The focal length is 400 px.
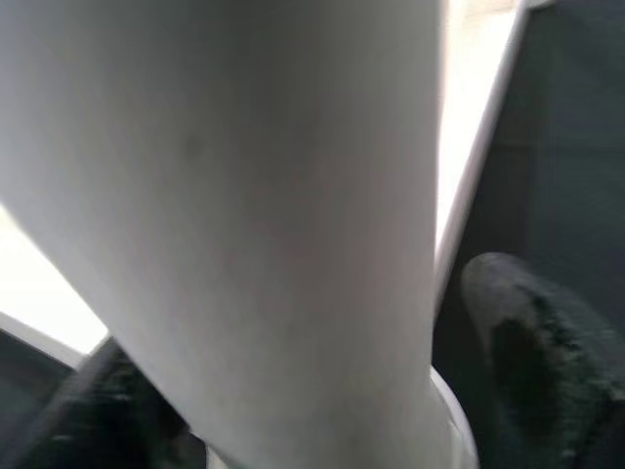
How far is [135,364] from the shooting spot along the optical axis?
63 millimetres

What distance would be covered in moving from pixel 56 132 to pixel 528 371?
85 millimetres

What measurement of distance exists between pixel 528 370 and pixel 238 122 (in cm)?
6.8

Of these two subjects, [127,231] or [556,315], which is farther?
[556,315]

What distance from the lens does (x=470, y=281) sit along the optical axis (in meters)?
0.09

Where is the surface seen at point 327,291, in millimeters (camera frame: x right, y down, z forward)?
(2, 8, 54)

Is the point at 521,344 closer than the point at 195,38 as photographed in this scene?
No

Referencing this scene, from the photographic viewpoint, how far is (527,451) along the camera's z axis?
7.1cm

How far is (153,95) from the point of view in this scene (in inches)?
1.53

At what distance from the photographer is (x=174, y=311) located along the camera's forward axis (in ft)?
0.17

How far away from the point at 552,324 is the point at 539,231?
0.14 metres

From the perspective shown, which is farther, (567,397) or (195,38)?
(567,397)

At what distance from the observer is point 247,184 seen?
44 millimetres

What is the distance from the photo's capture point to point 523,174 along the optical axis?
21.7 cm

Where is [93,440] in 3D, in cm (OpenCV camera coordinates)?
(-3.2, 3.1, 5.8)

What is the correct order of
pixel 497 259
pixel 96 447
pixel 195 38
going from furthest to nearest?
1. pixel 497 259
2. pixel 96 447
3. pixel 195 38

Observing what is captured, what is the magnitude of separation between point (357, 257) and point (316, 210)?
0.40 inches

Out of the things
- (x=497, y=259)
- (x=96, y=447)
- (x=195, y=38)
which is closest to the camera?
(x=195, y=38)

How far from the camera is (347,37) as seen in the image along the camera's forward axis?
0.138ft

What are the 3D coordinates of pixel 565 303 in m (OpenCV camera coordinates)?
(0.043, 0.013, 0.067)

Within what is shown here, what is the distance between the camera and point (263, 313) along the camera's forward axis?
5.2 centimetres
